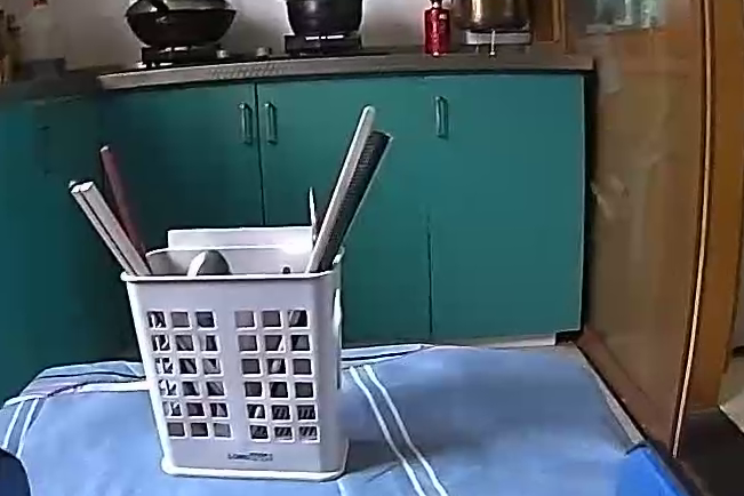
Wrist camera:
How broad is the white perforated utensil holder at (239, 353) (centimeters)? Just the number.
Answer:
13.7
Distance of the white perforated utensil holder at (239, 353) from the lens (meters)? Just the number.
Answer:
0.468
